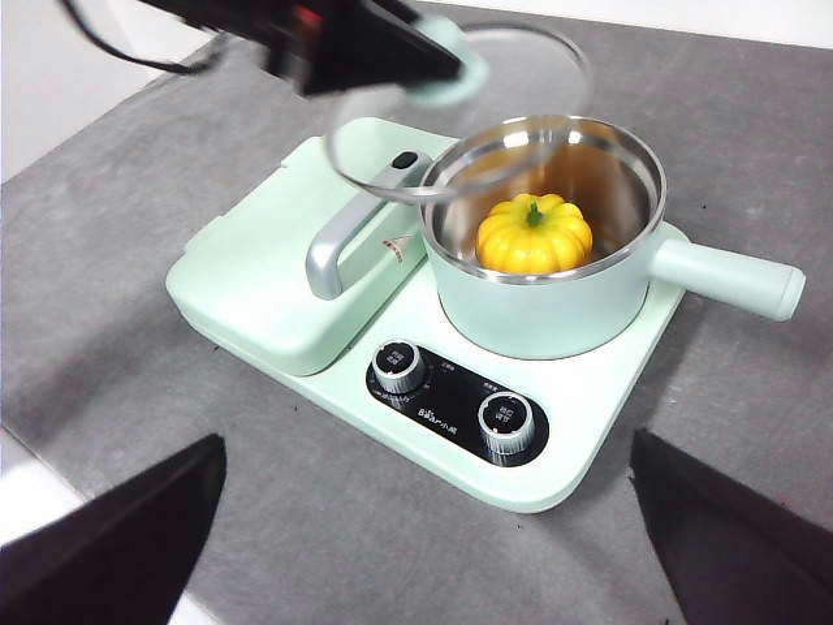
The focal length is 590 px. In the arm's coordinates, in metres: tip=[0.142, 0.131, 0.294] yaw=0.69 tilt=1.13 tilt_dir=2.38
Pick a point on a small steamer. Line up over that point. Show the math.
Small steamer: pixel (560, 313)
Spot straight below the gripper: below the picture
Offset right in the picture ≈ 0.043 m
Offset up in the picture ≈ 0.179 m
Picture right, in the arm's axes = (cos(yaw), sin(yaw)) = (cos(0.69), sin(0.69)) = (0.771, 0.637)
Picture up, in the arm's axes = (-sin(yaw), cos(yaw)) = (-0.637, 0.771)
Move = offset right × picture right + offset up × picture up = 0.043 × (0.771, 0.637) + 0.179 × (-0.637, 0.771) = (-0.081, 0.165) m
Goal = tip + move = (0.142, 0.131) + (-0.081, 0.165) = (0.061, 0.296) m
Distance to move = √((-0.081)² + 0.165²) = 0.184 m
Lined up before the move (within 0.02 m)? 0.184 ≥ 0.02, so no
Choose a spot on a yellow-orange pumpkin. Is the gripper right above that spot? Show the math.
Yellow-orange pumpkin: pixel (534, 232)
Spot straight below the gripper: below the picture
Offset right in the picture ≈ 0.036 m
Offset up in the picture ≈ 0.251 m
Picture right, in the arm's axes = (cos(yaw), sin(yaw)) = (cos(0.69), sin(0.69)) = (0.771, 0.637)
Picture up, in the arm's axes = (-sin(yaw), cos(yaw)) = (-0.637, 0.771)
Move = offset right × picture right + offset up × picture up = 0.036 × (0.771, 0.637) + 0.251 × (-0.637, 0.771) = (-0.132, 0.216) m
Goal = tip + move = (0.142, 0.131) + (-0.132, 0.216) = (0.010, 0.347) m
Distance to move = √((-0.132)² + 0.216²) = 0.253 m
Lined up (within 0.02 m)? 0.253 ≥ 0.02, so no
